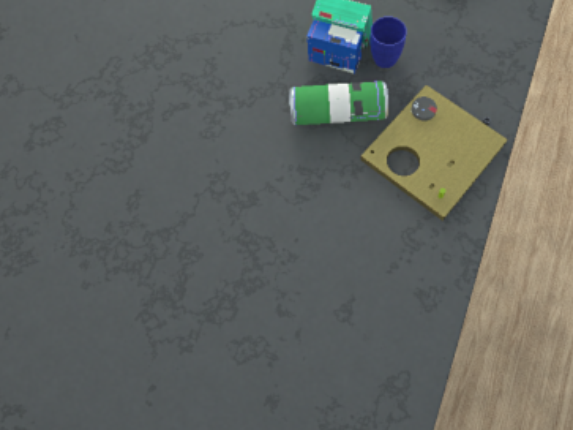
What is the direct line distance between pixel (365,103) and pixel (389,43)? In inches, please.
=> 5
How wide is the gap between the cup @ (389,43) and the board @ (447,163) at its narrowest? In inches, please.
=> 2
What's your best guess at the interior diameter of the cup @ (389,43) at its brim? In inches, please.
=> 2
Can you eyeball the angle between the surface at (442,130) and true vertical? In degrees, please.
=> 90
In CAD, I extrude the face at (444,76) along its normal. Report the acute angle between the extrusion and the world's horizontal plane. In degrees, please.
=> 90
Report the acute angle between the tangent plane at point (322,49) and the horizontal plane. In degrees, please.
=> 90
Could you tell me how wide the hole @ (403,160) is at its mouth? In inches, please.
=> 2
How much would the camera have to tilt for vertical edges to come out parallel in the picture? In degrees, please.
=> 68
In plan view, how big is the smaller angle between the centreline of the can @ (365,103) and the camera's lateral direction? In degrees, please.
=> 3
